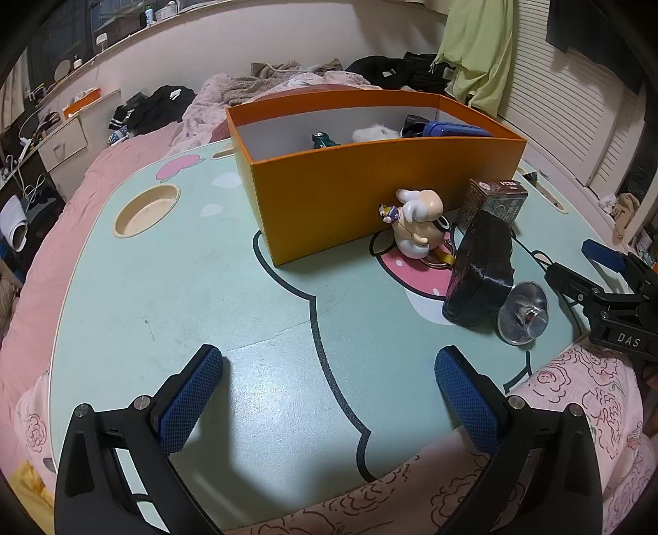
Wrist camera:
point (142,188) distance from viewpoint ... 206 mm.
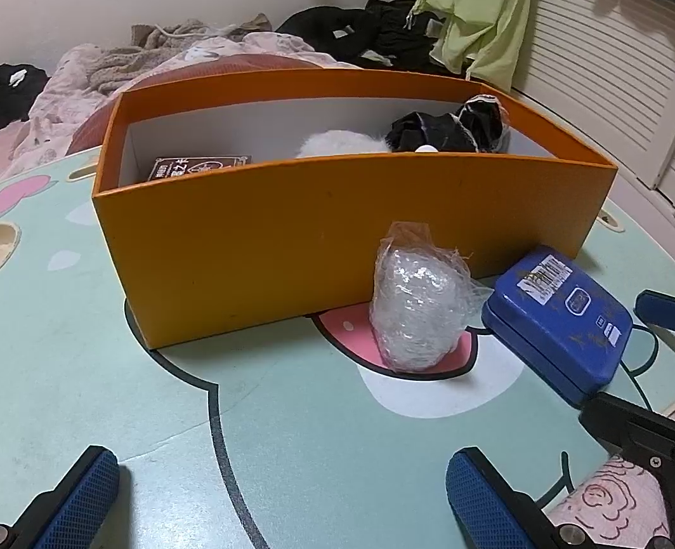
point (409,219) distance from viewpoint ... 145 mm.
